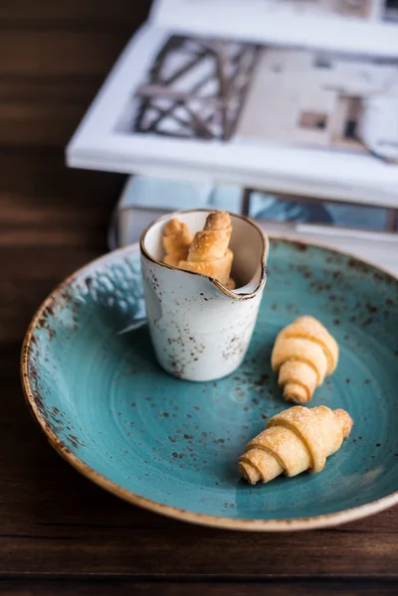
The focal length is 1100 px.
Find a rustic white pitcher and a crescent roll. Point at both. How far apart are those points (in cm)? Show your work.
Rustic white pitcher: at (202, 301), depth ≈ 56.7 cm
Crescent roll: at (295, 443), depth ≈ 53.6 cm
Gap across the image ≈ 8.3 cm
Depth gap = 56.7 − 53.6 = 3.1 cm
Straight-line distance = √(gap across the image² + depth gap²) = √(8.3² + 3.1²) = 8.9 cm
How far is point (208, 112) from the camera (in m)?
0.783
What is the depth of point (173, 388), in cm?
60.5
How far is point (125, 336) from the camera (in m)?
0.641
